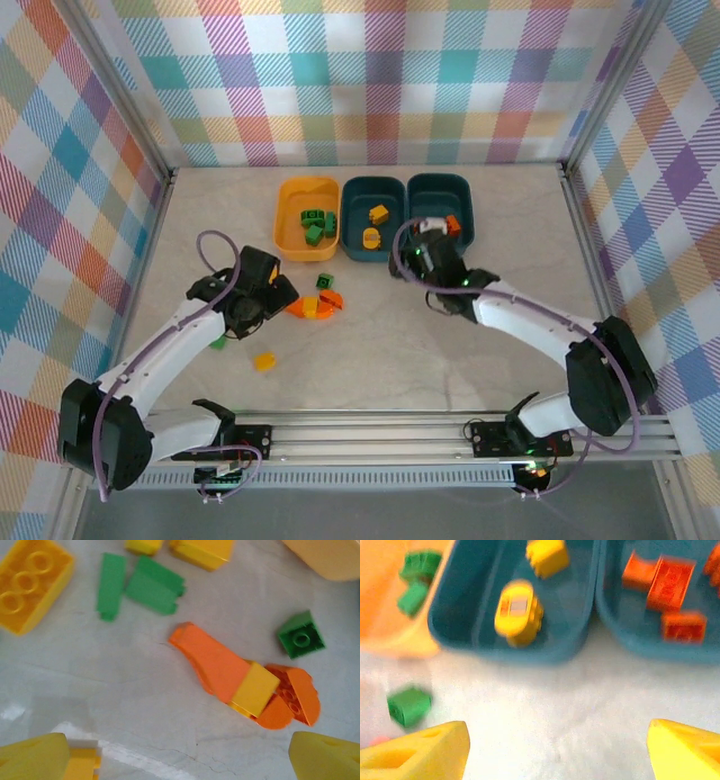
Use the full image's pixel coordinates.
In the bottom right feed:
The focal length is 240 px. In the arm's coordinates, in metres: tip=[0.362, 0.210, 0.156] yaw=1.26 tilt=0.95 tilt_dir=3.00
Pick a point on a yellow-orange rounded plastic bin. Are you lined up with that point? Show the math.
Yellow-orange rounded plastic bin: at (385, 567)
Where the gripper would land if it went straight down: (593, 750)
Error right in the image ≈ -0.288 m
Error up in the image ≈ 0.251 m
Image right, in the arm's axes = (cos(yaw), sin(yaw)) = (cos(1.26), sin(1.26)) = (0.306, 0.952)
Image up, in the arm's axes = (-sin(yaw), cos(yaw)) = (-0.952, 0.306)
Move = error right × image right + error up × image up = -0.288 × (0.306, 0.952) + 0.251 × (-0.952, 0.306) = (-0.327, -0.197) m
Goal = tip + move = (0.362, 0.210) + (-0.327, -0.197) = (0.035, 0.013) m
Length of the move = √((-0.327)² + (-0.197)²) = 0.382 m
Lined up (within 0.02 m)? 0.382 ≥ 0.02, so no
